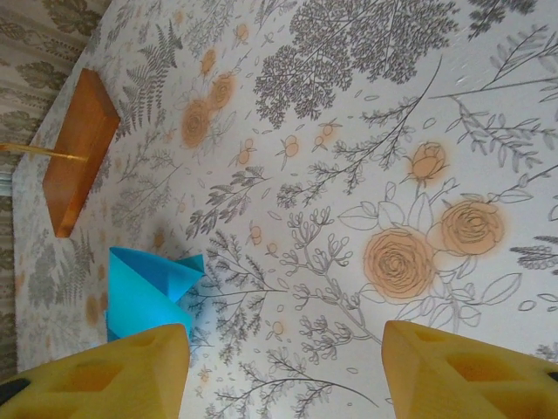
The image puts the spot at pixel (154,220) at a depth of 14 in.
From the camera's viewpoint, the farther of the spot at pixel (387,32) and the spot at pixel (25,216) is the spot at pixel (25,216).
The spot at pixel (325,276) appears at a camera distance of 8 in.
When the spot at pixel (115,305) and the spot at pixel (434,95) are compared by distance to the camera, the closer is the spot at pixel (434,95).
